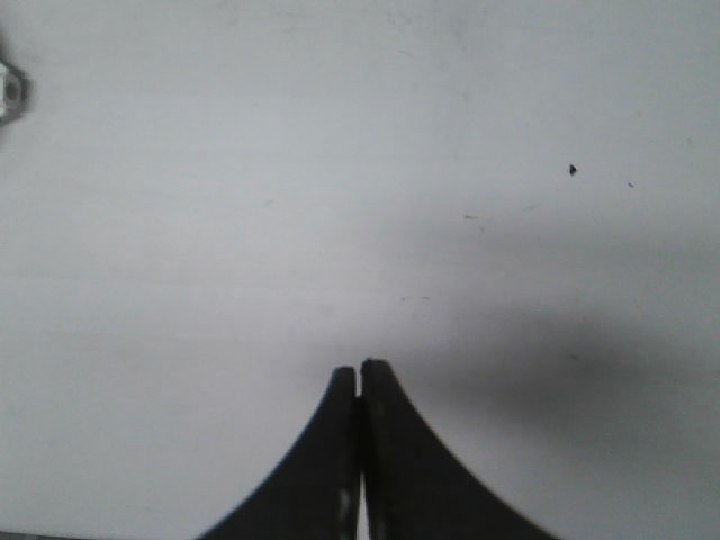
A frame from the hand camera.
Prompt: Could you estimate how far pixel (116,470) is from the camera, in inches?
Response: 12.2

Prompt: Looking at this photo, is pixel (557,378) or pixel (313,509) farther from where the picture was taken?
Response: pixel (557,378)

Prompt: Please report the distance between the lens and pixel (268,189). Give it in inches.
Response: 11.7

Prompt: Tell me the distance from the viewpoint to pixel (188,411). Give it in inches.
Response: 12.0

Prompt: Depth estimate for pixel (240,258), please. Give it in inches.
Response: 11.8

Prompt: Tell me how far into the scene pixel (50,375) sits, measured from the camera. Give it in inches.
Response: 12.1

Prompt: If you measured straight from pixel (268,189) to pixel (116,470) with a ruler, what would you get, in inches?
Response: 7.0

